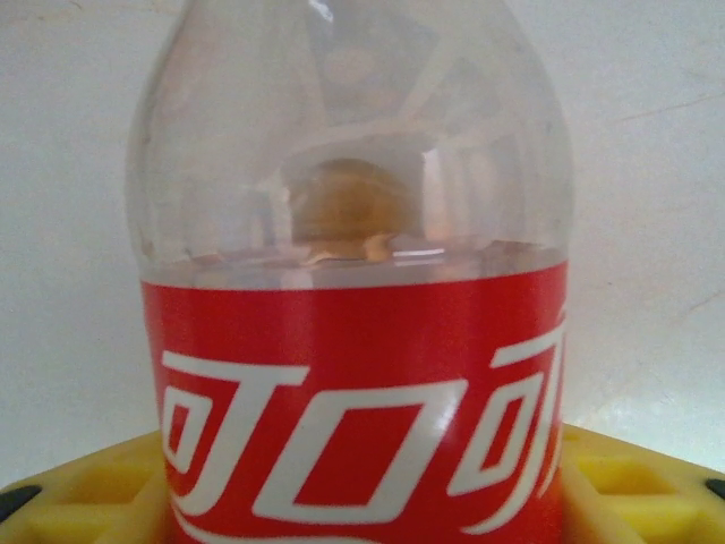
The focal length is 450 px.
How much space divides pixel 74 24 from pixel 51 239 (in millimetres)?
48

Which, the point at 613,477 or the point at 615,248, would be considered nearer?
the point at 613,477

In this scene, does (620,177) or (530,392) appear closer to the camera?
(530,392)

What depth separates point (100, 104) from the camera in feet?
0.324

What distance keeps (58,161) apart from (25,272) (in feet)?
0.090

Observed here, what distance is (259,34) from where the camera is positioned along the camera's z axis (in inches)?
3.76

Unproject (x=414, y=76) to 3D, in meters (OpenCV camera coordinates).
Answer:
(0.011, -0.042, 0.097)

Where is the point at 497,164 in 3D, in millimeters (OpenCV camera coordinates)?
(30, -24, 99)

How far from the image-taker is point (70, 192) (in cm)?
10.1

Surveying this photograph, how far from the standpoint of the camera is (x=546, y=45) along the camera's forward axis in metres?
0.098

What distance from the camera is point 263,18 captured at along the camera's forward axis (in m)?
0.095

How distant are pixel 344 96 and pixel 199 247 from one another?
0.046 m

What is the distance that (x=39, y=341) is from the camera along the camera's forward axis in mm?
106

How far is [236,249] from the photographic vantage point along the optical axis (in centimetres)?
9.7

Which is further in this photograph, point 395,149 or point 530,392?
point 395,149

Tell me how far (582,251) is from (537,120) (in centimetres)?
3.2

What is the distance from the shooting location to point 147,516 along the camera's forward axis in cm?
5.8
